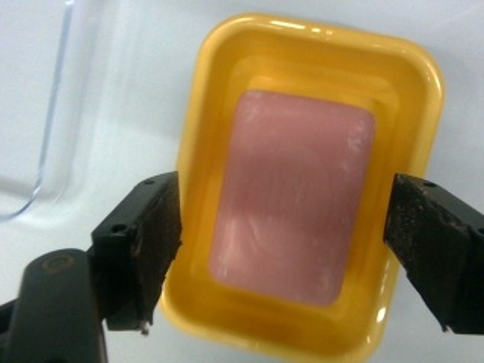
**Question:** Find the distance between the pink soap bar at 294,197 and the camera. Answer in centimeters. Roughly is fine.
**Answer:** 12

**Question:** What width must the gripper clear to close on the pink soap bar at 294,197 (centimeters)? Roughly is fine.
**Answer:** 5

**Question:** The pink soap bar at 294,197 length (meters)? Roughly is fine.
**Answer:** 0.07

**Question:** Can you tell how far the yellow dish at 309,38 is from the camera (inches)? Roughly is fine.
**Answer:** 5

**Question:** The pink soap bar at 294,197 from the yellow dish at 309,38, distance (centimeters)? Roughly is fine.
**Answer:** 6

